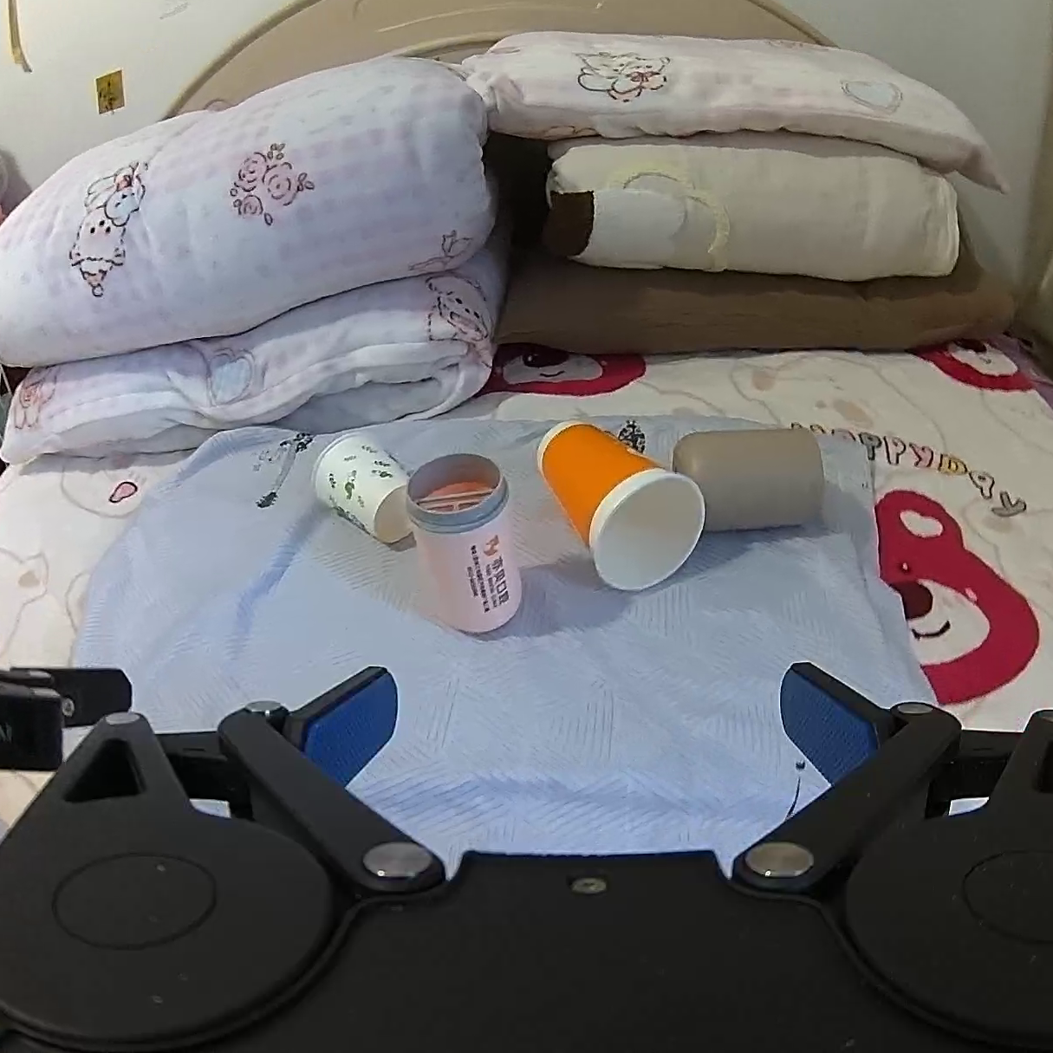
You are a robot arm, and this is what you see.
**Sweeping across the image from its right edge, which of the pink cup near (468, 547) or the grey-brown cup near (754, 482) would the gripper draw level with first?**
the grey-brown cup

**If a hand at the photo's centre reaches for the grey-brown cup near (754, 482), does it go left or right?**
right

